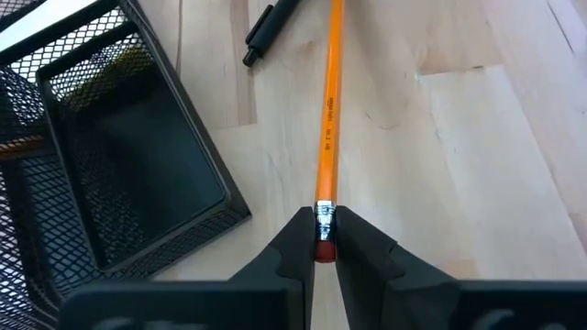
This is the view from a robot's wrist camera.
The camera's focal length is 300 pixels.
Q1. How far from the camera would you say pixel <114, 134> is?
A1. Approx. 16.2 centimeters.

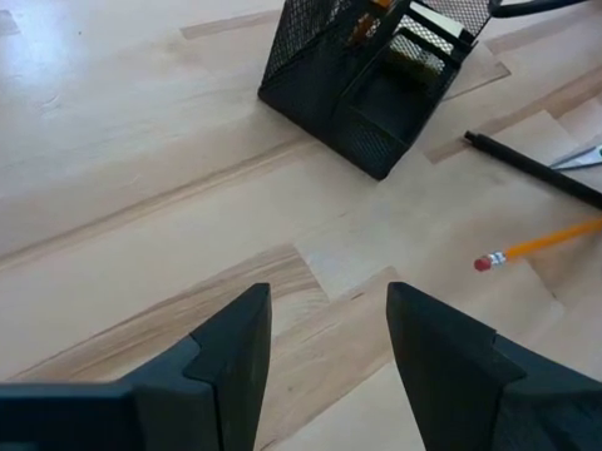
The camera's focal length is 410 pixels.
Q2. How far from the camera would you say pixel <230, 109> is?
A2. Approx. 26.9 centimeters.

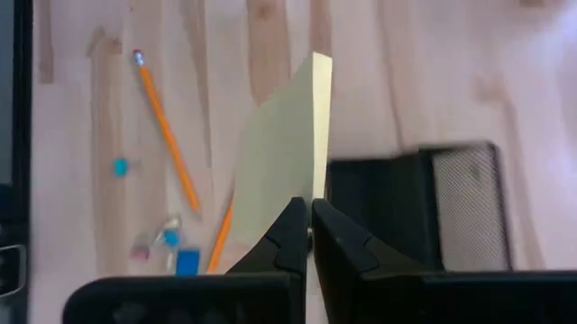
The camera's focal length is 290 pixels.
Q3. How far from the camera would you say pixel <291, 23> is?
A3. Approx. 30.8 centimeters.

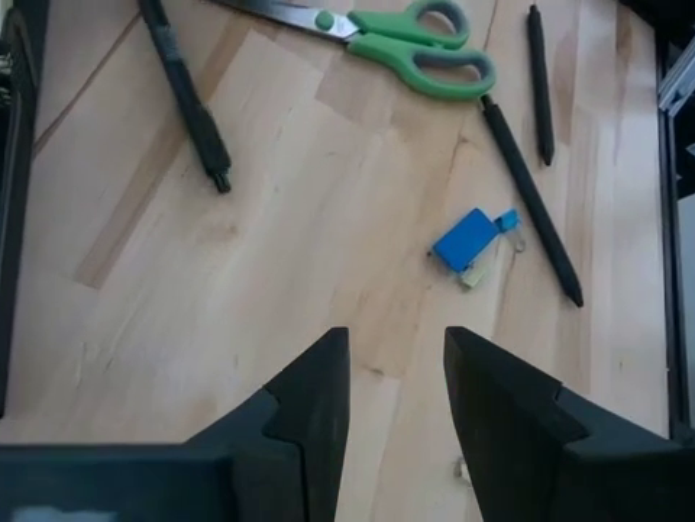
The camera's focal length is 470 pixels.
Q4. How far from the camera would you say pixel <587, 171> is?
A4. Approx. 33.0 centimeters.

